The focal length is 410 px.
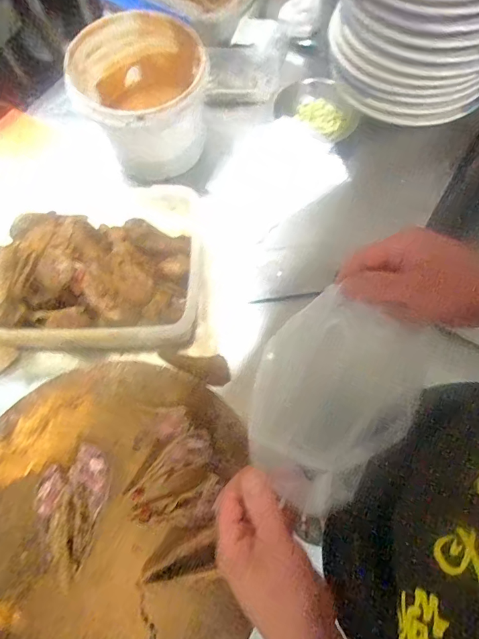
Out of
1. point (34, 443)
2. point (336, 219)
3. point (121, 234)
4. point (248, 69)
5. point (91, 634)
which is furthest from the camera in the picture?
point (248, 69)

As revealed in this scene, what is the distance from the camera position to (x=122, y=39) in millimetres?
706

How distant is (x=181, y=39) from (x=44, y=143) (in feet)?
1.109

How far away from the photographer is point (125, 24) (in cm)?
68.1

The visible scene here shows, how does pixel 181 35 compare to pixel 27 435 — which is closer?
pixel 27 435

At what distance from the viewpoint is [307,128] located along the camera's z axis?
756 millimetres

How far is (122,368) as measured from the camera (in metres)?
0.579

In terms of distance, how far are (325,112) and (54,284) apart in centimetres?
59.8

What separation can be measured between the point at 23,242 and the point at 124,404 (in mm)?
294

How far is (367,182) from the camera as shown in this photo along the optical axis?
0.766 meters

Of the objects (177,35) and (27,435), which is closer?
(27,435)

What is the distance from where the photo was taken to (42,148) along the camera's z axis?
0.818 metres

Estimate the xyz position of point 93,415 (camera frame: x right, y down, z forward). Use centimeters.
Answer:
(-19.4, 12.8, 55.6)

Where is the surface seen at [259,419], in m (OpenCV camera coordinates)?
(0.019, 0.095, 0.392)

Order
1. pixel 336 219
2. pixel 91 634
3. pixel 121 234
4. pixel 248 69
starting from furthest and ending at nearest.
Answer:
pixel 248 69
pixel 336 219
pixel 121 234
pixel 91 634

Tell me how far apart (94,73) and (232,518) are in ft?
2.555

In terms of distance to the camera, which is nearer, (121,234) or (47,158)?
(121,234)

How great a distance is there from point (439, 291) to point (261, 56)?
0.723m

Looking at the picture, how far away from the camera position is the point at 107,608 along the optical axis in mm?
478

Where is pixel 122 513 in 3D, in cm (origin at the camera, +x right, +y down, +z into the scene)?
(-14.2, 23.6, 51.1)

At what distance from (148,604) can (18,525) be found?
0.182 meters

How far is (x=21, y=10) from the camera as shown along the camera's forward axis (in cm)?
136.9

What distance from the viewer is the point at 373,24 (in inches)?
23.67
